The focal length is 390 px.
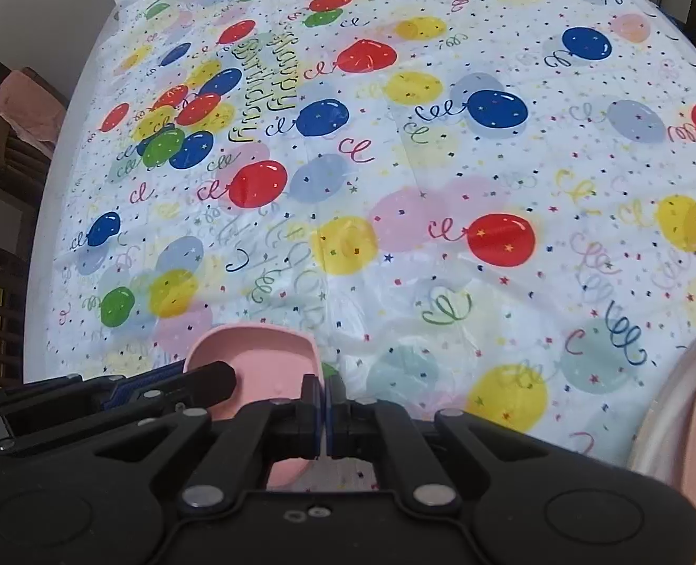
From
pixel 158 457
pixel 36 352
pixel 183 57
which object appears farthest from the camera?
pixel 183 57

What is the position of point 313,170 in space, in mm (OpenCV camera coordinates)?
(-24, -81, 275)

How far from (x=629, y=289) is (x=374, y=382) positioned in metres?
0.165

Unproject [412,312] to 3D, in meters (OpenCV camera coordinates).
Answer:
(0.037, 0.017, 0.224)

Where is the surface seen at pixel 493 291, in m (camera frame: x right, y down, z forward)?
(0.084, 0.005, 0.215)

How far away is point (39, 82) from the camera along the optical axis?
2.477ft

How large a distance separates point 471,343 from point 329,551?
180 mm

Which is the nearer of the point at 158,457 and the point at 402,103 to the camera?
the point at 158,457

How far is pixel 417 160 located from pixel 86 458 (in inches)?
9.75

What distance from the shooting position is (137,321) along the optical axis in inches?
11.01

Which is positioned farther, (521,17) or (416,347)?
(521,17)

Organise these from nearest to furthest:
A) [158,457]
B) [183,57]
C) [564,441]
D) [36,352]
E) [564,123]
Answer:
[158,457] → [564,441] → [564,123] → [36,352] → [183,57]

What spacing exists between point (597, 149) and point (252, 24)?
37.1cm

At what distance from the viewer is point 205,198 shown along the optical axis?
11.74 inches

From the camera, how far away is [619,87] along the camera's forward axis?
0.227 m

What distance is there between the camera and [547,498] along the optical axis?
2.05 inches

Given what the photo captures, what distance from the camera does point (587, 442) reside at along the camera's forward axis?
6.88 inches

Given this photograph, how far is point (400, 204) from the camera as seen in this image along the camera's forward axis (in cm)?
24.6

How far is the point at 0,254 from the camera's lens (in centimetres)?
131.8

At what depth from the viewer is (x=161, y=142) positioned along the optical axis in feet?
1.111

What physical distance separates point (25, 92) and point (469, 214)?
3.786 ft

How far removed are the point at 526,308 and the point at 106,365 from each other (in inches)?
12.47

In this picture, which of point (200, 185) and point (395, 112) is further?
point (200, 185)
